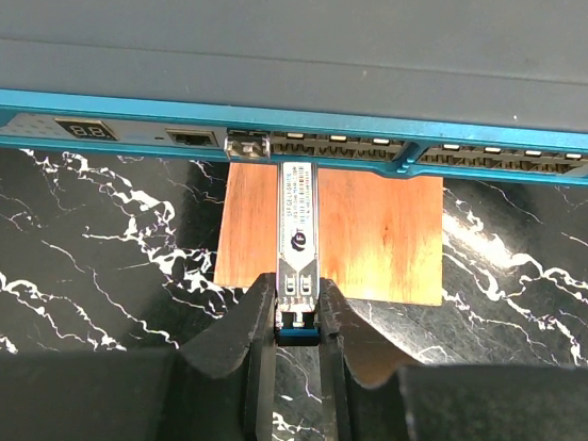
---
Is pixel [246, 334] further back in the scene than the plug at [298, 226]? nope
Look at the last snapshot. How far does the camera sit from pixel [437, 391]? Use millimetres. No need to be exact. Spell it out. thirty-four millimetres
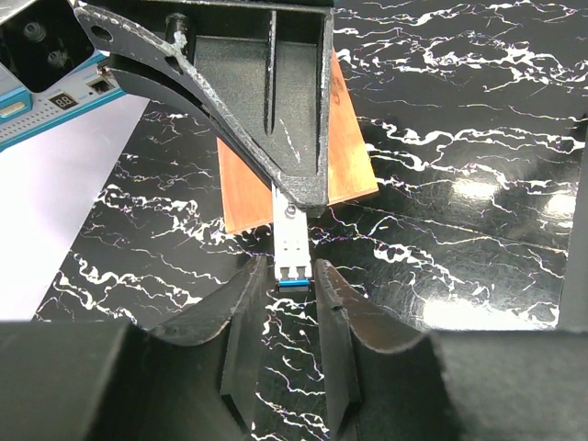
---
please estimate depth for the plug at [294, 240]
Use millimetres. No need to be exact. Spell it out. one hundred thirty-nine millimetres
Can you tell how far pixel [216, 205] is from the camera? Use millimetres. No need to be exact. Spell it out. five hundred fifty-four millimetres
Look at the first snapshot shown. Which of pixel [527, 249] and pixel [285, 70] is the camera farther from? pixel [527, 249]
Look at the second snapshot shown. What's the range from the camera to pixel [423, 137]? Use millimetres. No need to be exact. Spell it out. four hundred ninety millimetres
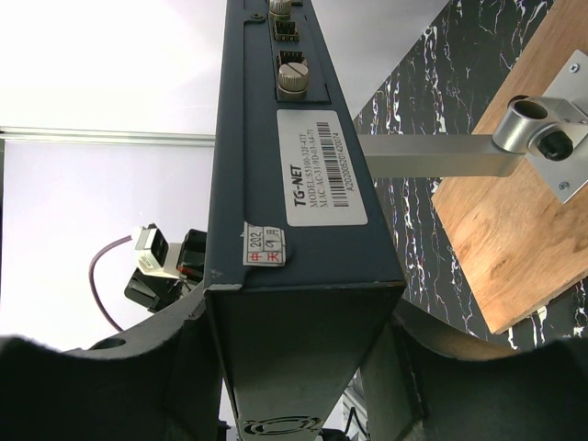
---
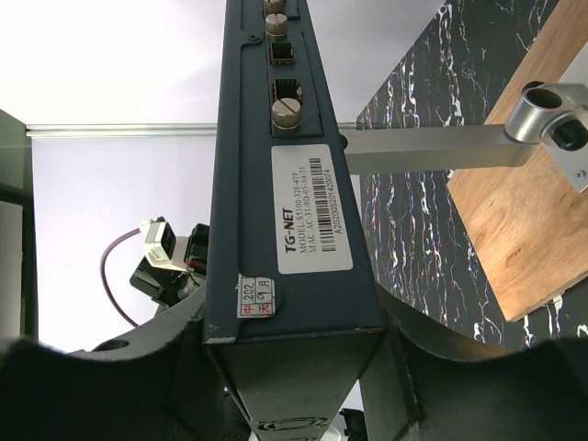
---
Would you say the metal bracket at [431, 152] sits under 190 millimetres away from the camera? nope
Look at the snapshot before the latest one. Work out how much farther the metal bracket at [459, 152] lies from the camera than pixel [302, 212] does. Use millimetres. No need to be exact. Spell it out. two hundred thirty-one millimetres
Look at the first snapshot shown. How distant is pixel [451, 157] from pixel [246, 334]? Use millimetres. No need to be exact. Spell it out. ninety-nine millimetres
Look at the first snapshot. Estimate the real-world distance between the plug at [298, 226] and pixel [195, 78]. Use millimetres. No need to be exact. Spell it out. fifty-three millimetres
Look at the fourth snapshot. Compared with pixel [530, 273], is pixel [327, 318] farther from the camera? nope
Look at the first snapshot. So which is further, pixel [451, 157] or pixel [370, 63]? pixel [451, 157]
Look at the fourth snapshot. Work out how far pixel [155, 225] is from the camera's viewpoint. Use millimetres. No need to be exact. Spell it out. four hundred ninety millimetres
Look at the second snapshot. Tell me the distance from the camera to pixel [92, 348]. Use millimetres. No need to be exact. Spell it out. thirty-two millimetres
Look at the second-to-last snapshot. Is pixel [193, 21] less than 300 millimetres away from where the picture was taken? nope
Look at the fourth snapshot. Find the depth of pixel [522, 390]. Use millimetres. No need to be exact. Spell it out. forty millimetres
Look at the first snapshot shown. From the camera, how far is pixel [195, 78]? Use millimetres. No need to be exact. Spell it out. one hundred twenty-one millimetres
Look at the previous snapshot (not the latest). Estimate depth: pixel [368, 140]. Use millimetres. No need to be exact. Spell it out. three hundred seventeen millimetres
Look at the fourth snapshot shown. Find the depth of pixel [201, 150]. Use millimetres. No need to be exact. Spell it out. one thousand seventy-six millimetres
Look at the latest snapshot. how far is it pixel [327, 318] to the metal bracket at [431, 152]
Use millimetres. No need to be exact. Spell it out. two hundred sixty-seven millimetres
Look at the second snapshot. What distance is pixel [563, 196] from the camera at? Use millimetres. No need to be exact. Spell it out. four hundred ten millimetres
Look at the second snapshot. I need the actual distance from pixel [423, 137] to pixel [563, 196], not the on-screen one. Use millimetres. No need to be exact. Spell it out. one hundred seventy-eight millimetres
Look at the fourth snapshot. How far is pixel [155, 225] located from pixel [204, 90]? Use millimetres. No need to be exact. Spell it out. four hundred eighty-four millimetres
